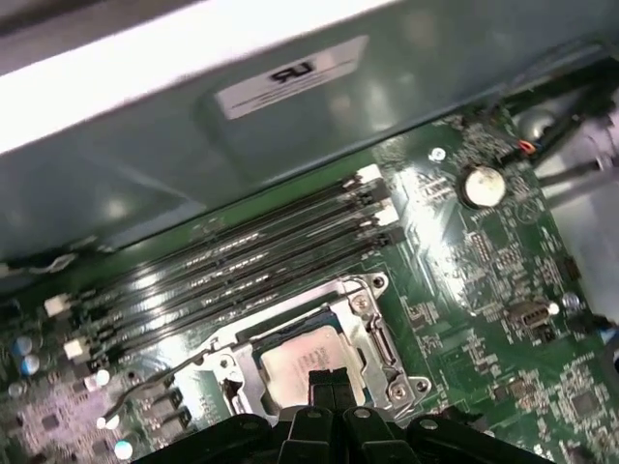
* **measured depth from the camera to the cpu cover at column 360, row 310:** 181 mm
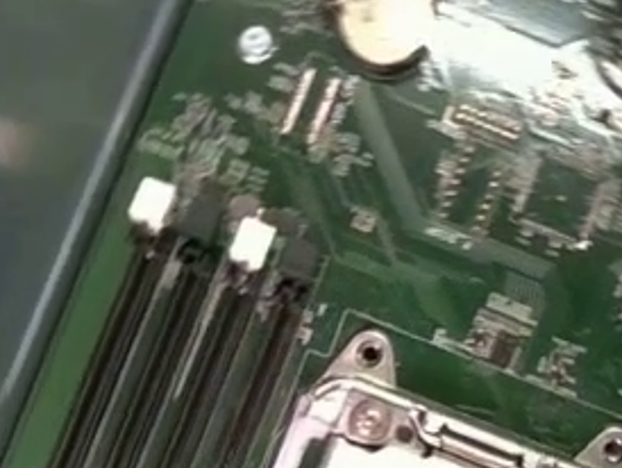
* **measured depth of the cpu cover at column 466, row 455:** 180 mm
